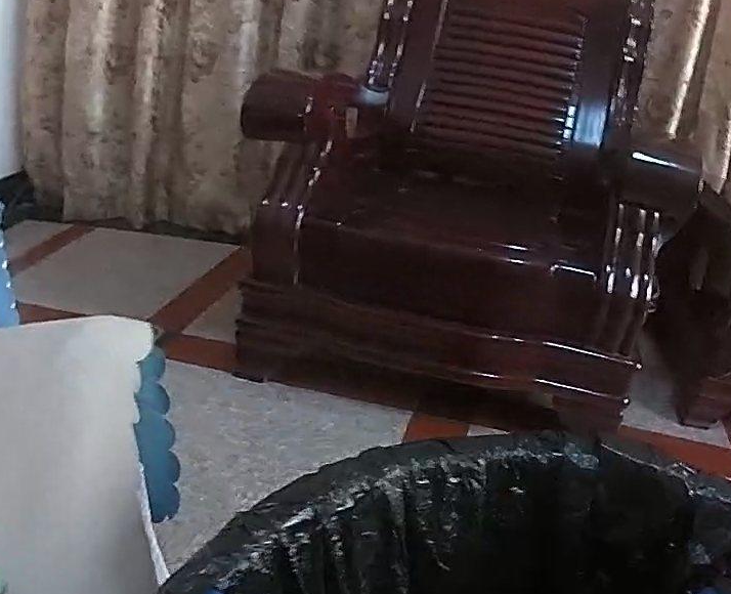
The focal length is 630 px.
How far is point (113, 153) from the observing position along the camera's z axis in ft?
6.86

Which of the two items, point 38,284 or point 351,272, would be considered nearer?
point 351,272

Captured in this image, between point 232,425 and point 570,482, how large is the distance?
3.123 ft

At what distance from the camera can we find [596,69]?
146.7 cm

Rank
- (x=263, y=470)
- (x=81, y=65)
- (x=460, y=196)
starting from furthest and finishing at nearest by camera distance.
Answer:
(x=81, y=65) → (x=460, y=196) → (x=263, y=470)

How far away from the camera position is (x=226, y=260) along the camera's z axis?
189.9 cm

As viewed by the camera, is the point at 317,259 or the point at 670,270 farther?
the point at 670,270

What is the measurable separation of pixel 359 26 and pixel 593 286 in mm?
1139

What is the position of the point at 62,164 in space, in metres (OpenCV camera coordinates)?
(-1.150, -0.539, 2.162)

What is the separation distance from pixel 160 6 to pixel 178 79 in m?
0.27

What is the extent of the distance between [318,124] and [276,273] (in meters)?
0.30

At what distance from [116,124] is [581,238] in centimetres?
162.6

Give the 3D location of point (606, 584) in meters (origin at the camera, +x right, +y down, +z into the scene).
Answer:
(0.127, 0.151, 0.291)

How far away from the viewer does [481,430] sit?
1.19 metres

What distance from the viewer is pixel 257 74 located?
188.6 centimetres

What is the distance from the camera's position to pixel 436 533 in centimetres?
28.6

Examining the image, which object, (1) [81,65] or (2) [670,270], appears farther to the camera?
(1) [81,65]

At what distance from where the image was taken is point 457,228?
1211 mm

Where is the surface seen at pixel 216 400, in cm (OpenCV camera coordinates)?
(-30.4, 20.0, 123.5)

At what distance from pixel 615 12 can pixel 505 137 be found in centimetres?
45.2

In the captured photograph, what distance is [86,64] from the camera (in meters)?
1.95

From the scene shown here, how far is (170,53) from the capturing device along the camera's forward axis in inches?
75.93

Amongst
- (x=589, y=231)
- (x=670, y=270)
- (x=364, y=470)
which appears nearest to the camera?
(x=364, y=470)
